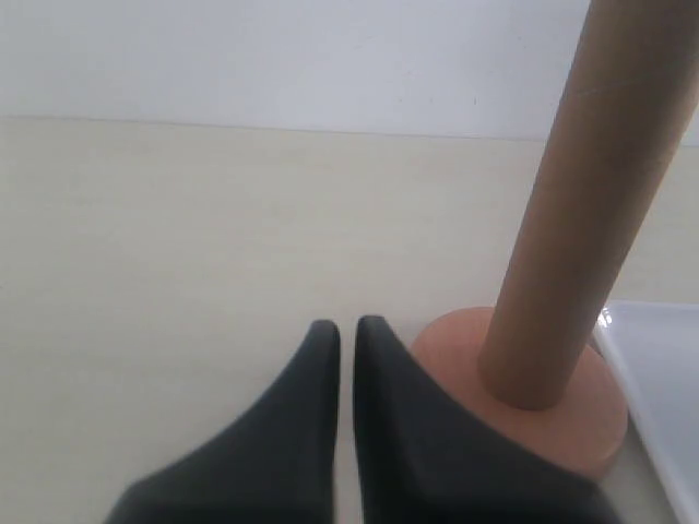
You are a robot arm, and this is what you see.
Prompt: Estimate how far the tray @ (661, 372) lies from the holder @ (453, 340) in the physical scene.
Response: 13.9 cm

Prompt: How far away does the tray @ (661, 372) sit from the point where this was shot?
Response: 35.4 cm

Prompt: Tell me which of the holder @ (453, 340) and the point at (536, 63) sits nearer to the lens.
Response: The holder @ (453, 340)

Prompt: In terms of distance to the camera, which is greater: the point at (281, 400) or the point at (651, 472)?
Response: The point at (651, 472)

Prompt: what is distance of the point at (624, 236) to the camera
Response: 22.3 cm

